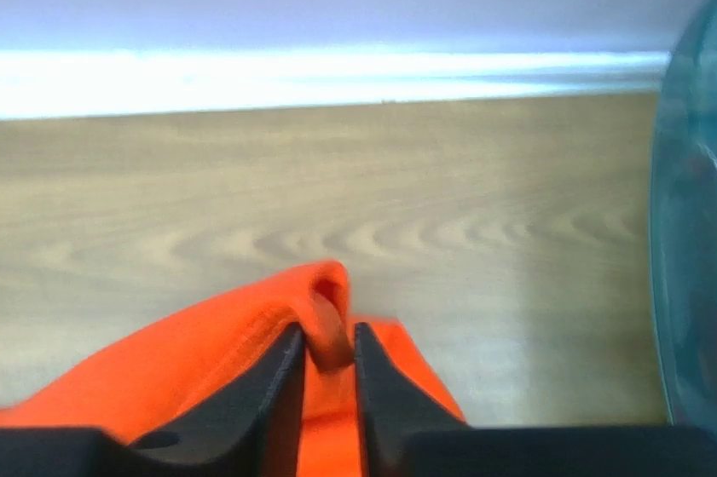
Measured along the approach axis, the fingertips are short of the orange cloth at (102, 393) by 2.2cm.
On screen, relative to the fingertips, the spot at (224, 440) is lower.
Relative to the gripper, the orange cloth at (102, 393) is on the left.
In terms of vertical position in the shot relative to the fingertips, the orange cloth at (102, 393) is further down.
